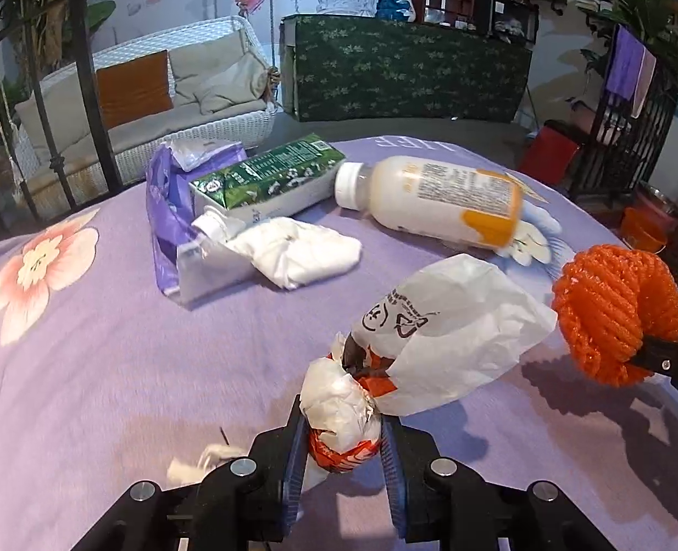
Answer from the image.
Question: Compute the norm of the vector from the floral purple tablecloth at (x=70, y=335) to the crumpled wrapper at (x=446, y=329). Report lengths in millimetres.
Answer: 240

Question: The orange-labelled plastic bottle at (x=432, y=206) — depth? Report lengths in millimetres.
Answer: 225

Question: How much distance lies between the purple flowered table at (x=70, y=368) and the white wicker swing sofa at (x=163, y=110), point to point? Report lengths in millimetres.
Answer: 1482

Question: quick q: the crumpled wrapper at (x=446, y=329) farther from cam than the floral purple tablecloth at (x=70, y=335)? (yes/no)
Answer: no

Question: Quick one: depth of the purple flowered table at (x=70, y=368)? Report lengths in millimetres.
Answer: 163

